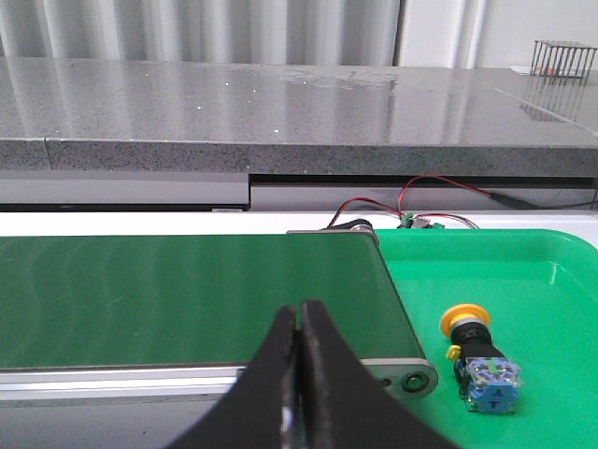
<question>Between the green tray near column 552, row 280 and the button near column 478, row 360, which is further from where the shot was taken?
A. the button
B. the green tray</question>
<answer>B.</answer>
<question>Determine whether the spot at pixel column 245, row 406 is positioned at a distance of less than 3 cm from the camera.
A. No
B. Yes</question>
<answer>A.</answer>
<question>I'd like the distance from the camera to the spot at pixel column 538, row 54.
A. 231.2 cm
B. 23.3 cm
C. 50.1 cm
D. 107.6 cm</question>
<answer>D.</answer>
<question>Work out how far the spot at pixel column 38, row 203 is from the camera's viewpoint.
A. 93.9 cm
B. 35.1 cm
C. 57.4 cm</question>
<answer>C.</answer>
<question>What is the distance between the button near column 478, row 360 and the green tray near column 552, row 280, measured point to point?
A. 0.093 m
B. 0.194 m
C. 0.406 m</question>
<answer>B.</answer>
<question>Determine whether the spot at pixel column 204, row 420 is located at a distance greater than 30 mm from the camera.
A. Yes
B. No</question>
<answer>A.</answer>
